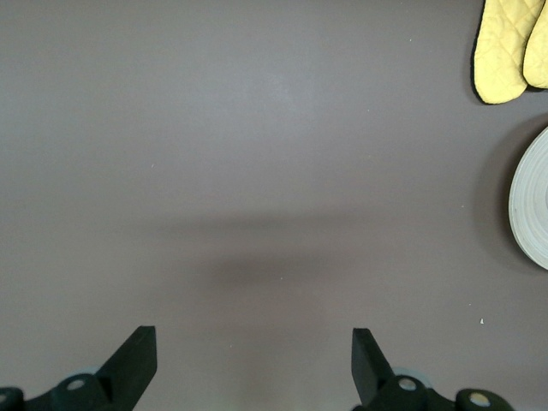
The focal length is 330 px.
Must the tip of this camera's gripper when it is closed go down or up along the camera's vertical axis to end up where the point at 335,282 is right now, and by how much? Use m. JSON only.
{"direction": "down", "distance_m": 0.070}

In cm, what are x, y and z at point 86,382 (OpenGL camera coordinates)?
(-6.0, -5.5, -10.4)

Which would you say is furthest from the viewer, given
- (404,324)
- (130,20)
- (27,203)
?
(404,324)

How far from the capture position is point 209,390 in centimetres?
63.4

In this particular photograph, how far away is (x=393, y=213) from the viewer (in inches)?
23.08

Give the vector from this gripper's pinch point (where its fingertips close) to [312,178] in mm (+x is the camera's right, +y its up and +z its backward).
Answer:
(72, 115, -404)

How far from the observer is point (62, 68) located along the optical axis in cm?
52.3

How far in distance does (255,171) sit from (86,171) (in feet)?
0.93

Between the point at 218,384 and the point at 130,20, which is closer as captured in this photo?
the point at 130,20

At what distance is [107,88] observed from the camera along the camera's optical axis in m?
0.53

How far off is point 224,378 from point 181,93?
20.59 inches

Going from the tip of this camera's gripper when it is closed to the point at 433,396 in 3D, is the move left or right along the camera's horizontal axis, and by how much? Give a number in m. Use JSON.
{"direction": "right", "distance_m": 0.059}

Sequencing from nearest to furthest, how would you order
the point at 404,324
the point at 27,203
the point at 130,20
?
the point at 130,20, the point at 27,203, the point at 404,324

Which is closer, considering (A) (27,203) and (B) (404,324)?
(A) (27,203)

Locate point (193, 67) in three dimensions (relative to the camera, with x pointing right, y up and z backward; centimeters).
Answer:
(-13.4, 22.8, -53.0)

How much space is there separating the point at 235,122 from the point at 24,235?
1.358 ft

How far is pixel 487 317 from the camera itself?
0.63 metres

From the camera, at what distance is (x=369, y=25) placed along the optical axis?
529mm

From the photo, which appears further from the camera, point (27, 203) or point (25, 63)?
point (27, 203)

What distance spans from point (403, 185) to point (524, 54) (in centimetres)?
27.6

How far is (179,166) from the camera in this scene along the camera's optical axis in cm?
55.5

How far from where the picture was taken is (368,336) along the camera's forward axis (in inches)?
5.44

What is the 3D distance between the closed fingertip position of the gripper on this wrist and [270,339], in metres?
0.49

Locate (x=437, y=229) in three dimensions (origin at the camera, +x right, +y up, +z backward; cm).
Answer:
(28.9, -3.7, -59.5)

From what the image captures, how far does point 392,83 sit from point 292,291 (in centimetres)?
39.7

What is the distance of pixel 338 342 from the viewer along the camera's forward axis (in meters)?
0.63

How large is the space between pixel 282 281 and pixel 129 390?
482mm
